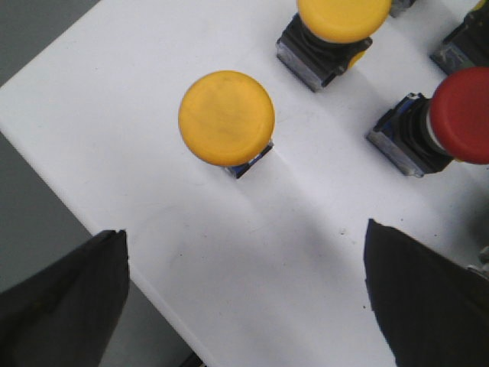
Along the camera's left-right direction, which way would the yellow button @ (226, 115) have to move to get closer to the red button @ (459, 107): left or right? Right.
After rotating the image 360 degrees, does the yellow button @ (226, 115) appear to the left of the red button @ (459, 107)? Yes.
